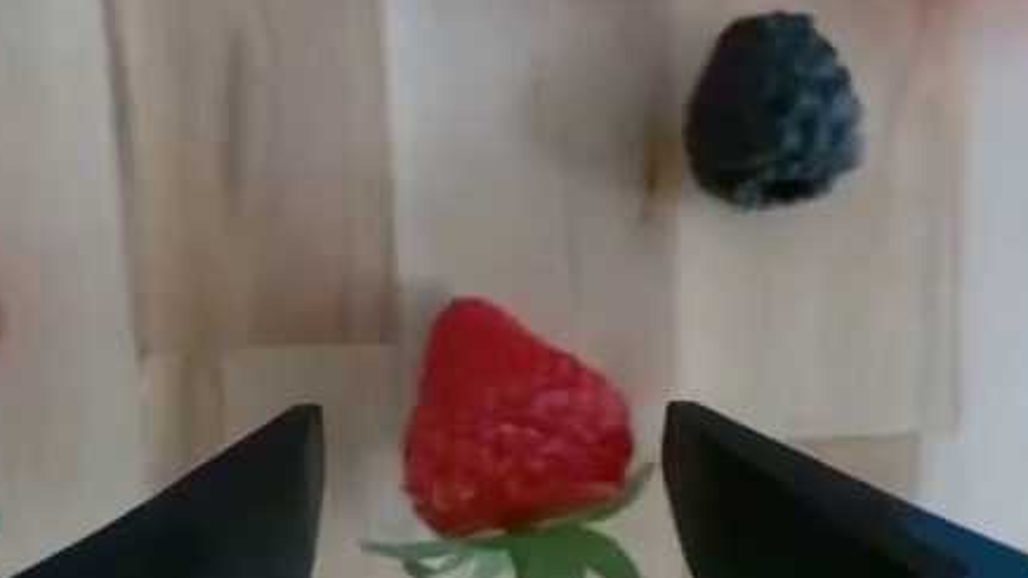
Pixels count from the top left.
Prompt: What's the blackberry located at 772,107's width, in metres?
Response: approx. 0.022 metres

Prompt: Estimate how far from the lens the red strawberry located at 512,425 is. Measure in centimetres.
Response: approx. 9.7 centimetres

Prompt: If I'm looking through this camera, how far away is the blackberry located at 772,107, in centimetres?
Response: approx. 10.1 centimetres

